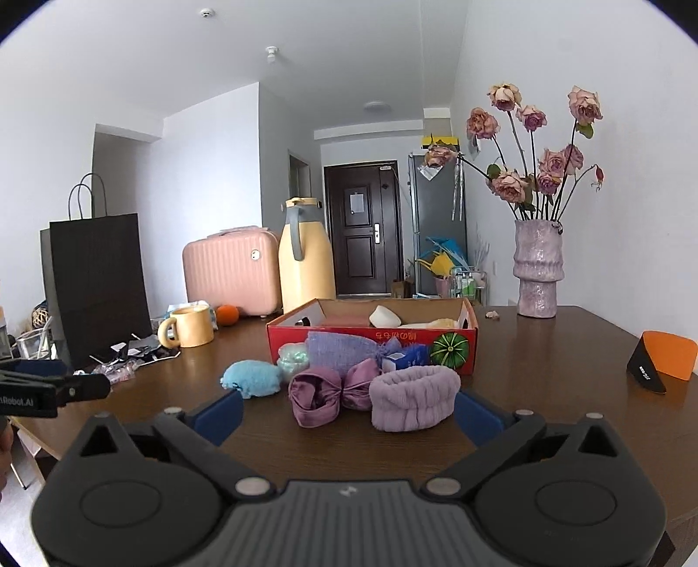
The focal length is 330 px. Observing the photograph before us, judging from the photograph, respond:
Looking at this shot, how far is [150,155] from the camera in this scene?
307.8 cm

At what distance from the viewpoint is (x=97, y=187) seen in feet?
10.91

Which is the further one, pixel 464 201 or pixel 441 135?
pixel 441 135

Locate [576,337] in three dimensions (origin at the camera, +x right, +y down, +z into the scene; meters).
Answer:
(0.464, 0.050, 0.549)

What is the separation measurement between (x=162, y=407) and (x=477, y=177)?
268.7 centimetres

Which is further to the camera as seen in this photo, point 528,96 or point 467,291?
point 467,291

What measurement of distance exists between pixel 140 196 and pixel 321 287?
3754 millimetres

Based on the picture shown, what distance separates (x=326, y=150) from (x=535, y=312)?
4977mm

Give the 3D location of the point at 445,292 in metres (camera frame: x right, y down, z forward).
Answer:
(0.848, -0.189, 2.806)

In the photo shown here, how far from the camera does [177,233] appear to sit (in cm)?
321.4

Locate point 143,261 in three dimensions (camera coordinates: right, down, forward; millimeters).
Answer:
(-2559, -647, 3407)

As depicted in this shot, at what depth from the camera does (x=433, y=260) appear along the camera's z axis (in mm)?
3101

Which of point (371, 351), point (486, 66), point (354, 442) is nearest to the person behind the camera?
point (354, 442)

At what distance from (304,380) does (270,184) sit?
3261mm

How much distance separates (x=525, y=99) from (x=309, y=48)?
212.4cm

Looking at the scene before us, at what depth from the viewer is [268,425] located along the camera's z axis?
354 millimetres

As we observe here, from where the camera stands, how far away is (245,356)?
0.59m

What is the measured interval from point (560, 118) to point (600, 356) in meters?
0.82

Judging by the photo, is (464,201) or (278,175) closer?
(464,201)

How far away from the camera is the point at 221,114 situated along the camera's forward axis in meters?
2.81

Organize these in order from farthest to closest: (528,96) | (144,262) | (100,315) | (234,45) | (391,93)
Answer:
(144,262) > (391,93) > (234,45) > (528,96) > (100,315)

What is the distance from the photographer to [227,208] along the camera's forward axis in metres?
3.03

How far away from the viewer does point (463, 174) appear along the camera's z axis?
2976 mm
